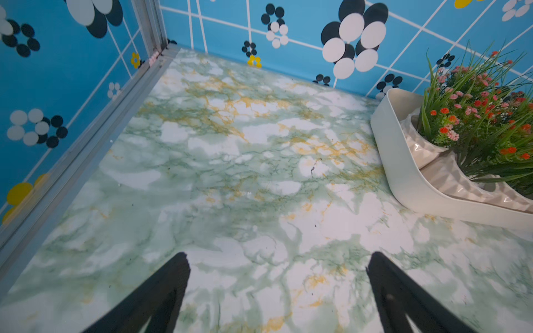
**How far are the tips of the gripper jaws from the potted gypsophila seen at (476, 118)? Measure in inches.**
15.6 in

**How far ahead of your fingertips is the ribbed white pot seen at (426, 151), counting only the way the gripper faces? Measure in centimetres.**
23.9 cm

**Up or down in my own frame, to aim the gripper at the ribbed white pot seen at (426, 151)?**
down

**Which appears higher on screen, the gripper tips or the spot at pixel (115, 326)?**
the gripper tips

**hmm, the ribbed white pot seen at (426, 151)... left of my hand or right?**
right

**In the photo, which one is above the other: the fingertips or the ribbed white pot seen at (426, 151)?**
the ribbed white pot seen at (426, 151)

